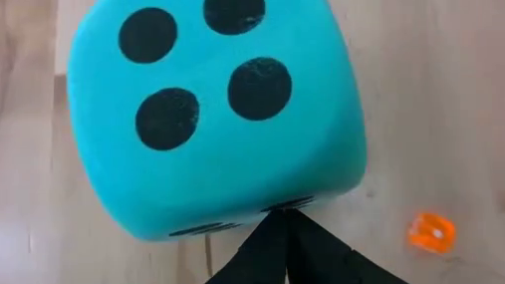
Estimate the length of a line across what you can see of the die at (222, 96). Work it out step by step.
Actual size ≈ 7.7 cm
Edge pixels: (71, 123), (353, 74)
Size in the image = √((353 - 71)² + (123 - 74)²) = 286 px
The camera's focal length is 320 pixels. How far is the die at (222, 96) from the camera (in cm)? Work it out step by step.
Distance = focal length · actual size / size in the image = 320 · 7.7 / 286 = 8.6 cm
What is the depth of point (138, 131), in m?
0.085
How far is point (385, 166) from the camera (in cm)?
15.2
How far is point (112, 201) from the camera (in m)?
0.087
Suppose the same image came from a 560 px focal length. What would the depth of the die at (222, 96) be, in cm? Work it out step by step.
Distance = focal length · actual size / size in the image = 560 · 7.7 / 286 = 15.1 cm
